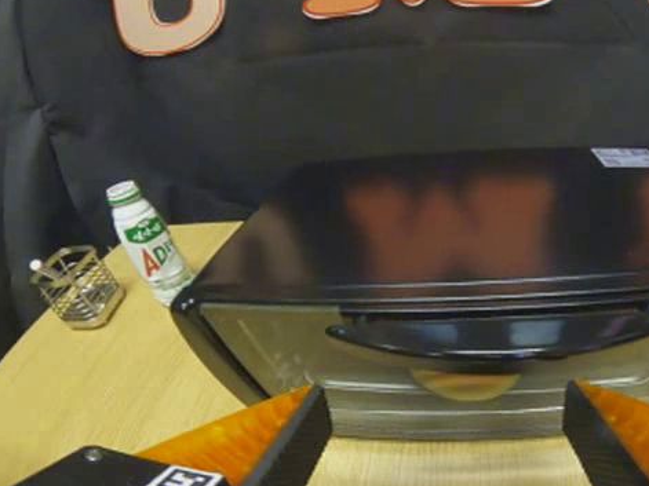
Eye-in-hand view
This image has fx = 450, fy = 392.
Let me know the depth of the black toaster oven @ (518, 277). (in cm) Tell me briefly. Somewhere near 18.9 cm.
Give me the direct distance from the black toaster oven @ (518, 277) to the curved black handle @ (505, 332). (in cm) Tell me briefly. It's about 3.2 cm.
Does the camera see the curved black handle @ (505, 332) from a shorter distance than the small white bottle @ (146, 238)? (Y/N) Y
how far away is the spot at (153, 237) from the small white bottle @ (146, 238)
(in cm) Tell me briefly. It's about 1.0 cm.
